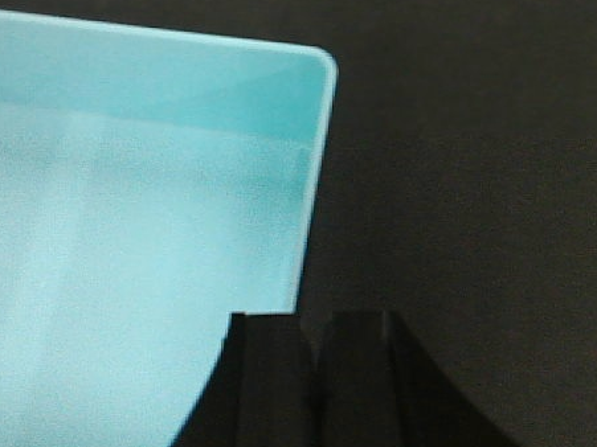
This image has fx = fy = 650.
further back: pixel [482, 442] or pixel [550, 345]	pixel [550, 345]
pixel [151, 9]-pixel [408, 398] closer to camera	pixel [408, 398]
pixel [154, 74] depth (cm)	34.8
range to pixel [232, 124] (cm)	39.1
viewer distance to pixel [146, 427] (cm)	35.9
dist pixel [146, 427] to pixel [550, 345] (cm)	21.4
